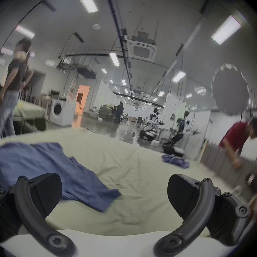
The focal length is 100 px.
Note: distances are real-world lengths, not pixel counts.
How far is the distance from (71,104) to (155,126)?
12.530 ft

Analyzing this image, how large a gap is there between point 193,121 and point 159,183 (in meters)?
3.762

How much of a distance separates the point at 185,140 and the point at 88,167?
13.336 feet

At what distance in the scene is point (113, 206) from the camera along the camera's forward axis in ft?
0.885

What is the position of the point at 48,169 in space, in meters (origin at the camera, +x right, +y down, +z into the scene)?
(-0.340, 0.185, 0.287)

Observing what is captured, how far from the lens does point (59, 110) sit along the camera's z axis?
2264mm

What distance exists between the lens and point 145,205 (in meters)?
0.310

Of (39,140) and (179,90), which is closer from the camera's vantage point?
(39,140)

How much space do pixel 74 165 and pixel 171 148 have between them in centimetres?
274.7

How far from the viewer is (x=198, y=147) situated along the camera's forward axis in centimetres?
255.1

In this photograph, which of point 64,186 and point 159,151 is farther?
point 159,151

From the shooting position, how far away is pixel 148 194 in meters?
0.384

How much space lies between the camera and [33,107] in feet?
3.005

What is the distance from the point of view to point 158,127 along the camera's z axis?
13.708ft

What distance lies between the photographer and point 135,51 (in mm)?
2847

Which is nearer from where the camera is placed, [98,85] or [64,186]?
[64,186]

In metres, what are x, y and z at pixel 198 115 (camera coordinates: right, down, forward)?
(2.682, -0.490, 3.012)
